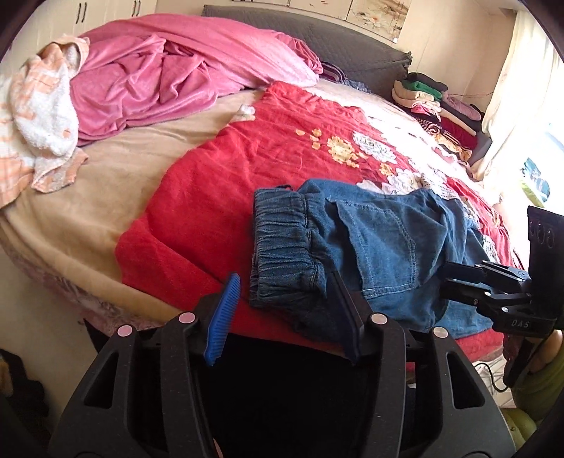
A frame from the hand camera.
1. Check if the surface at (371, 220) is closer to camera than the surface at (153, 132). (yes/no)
Yes
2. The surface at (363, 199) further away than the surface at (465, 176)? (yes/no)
No
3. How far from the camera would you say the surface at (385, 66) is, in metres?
1.548m
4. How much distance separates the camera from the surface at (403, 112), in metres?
1.335m
